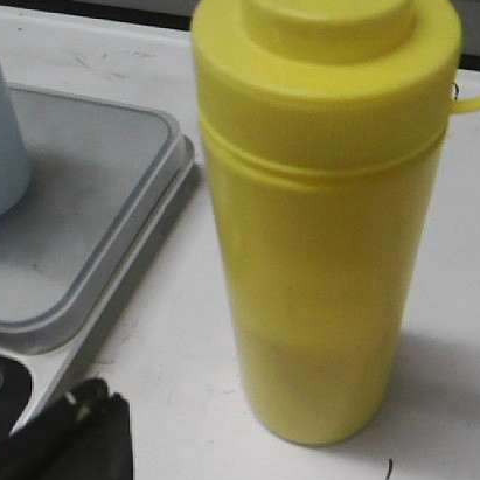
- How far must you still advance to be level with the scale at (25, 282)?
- Roughly 4.9 in
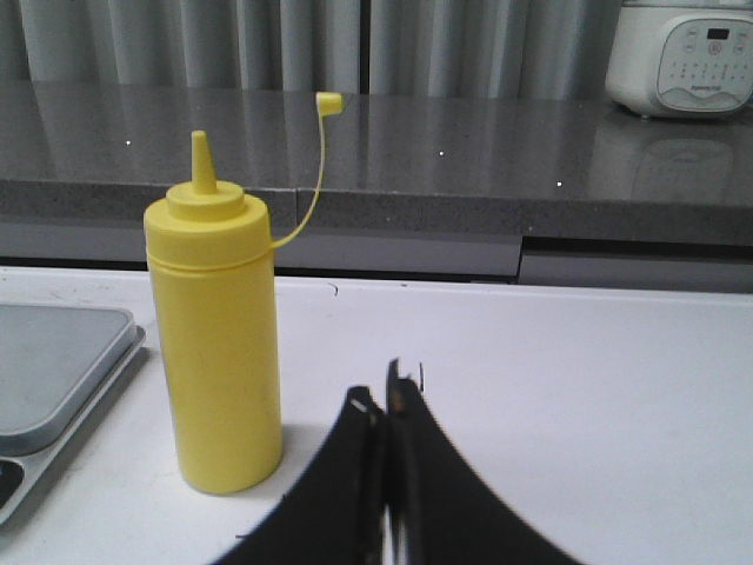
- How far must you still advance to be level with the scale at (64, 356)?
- Roughly 10.0 in
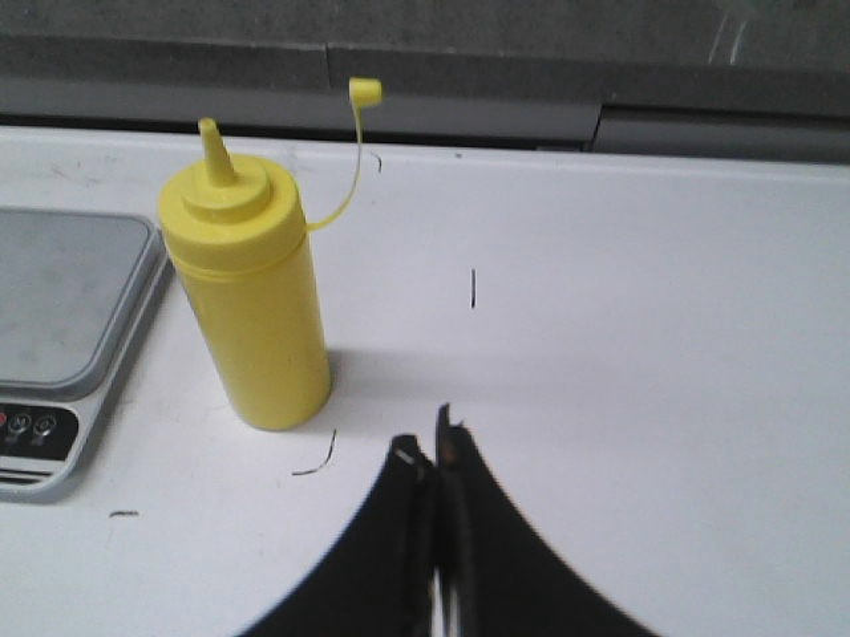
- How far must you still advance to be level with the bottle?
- Roughly 6.7 in
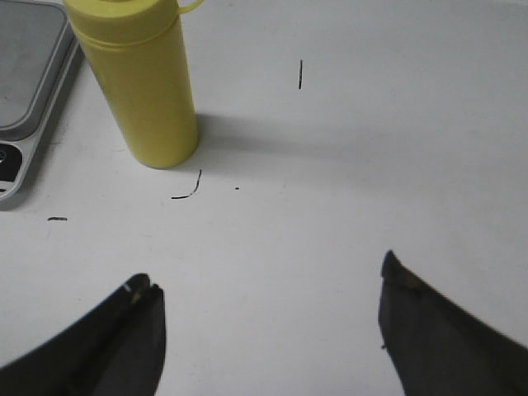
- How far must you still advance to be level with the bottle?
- Roughly 5.7 in
